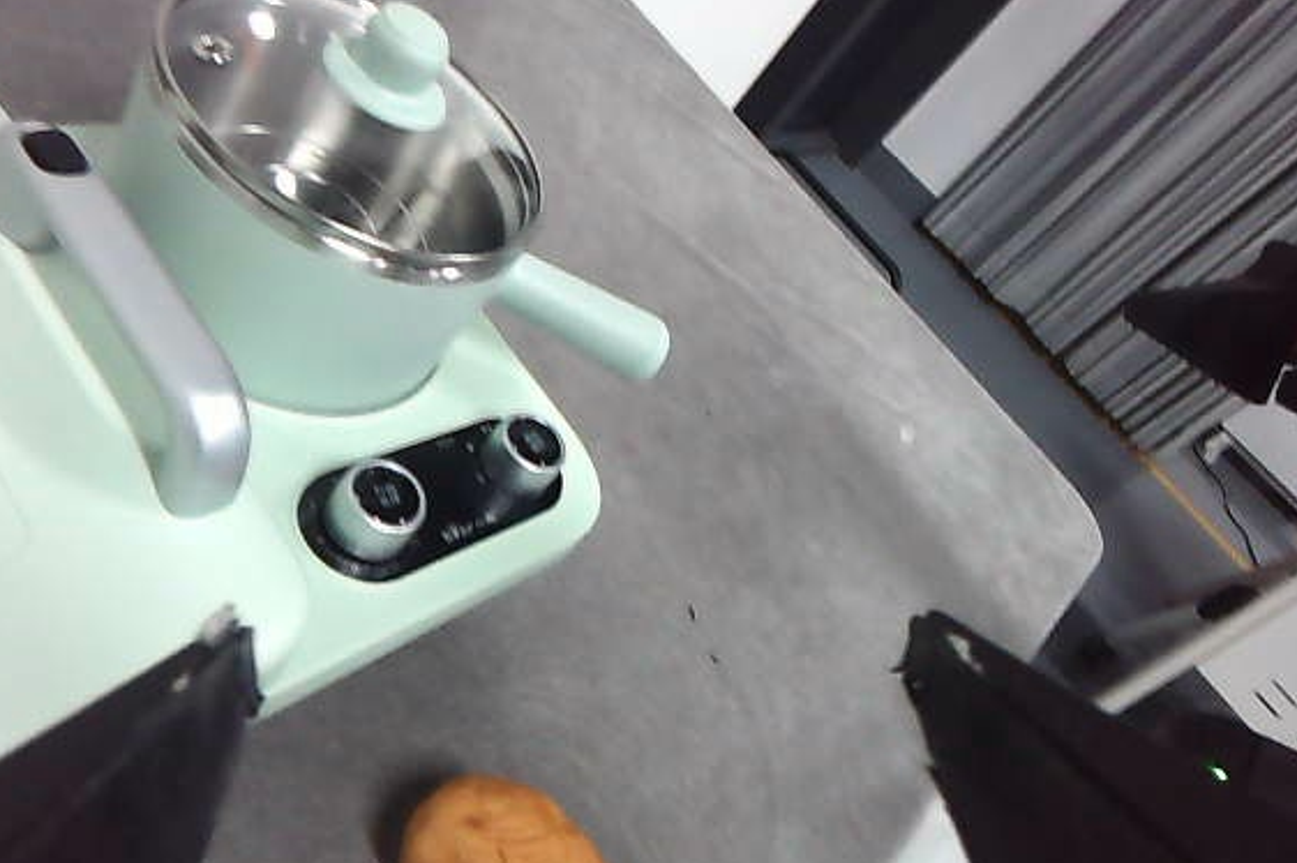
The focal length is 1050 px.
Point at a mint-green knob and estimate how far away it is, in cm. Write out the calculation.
Pixel: (388, 68)
Edge pixels: (361, 107), (442, 25)
Apparent size = sqrt((442 - 361)^2 + (107 - 25)^2) = 115 px
Real size: about 4.4 cm
Depth = focal length * real size / apparent size = 1050 * 4.4 / 115 = 40.2 cm
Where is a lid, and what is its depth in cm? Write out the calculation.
Pixel: (321, 102)
Edge pixels: (156, 39), (539, 199)
Apparent size = sqrt((539 - 156)^2 + (199 - 39)^2) = 415 px
Real size: about 15.3 cm
Depth = focal length * real size / apparent size = 1050 * 15.3 / 415 = 38.7 cm
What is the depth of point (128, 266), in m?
0.319
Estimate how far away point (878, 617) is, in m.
0.637
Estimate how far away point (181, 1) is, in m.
0.384
